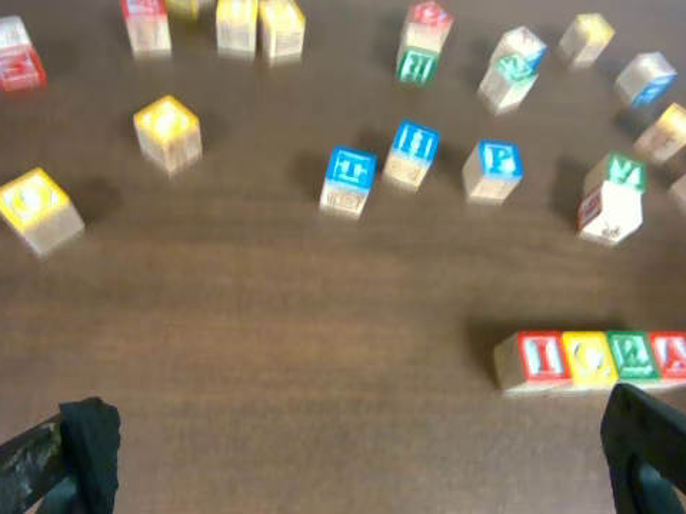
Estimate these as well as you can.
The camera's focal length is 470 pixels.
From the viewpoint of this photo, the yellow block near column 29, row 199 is 26 cm away.
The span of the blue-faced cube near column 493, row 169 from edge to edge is 4 cm.
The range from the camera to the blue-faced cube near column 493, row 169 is 33 cm.
